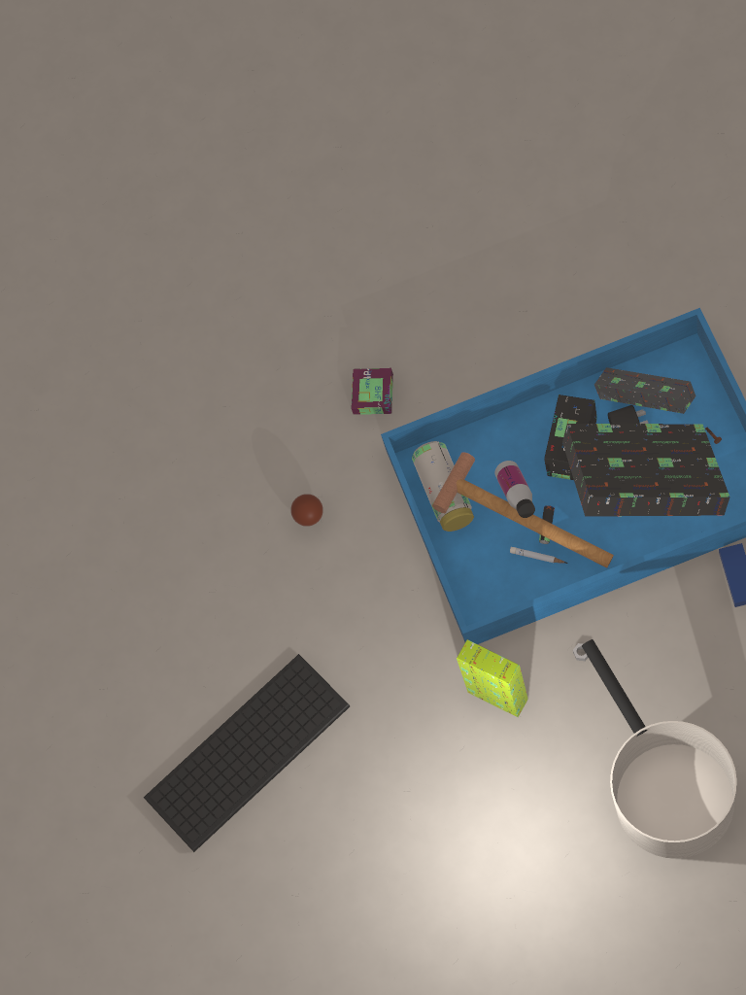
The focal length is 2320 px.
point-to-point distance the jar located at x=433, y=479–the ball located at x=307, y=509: 0.23 meters
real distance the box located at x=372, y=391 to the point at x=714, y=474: 0.64 meters
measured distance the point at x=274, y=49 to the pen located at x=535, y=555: 1.18 meters
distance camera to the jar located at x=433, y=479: 4.01 meters
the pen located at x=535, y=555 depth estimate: 3.99 meters
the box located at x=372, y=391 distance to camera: 4.14 meters
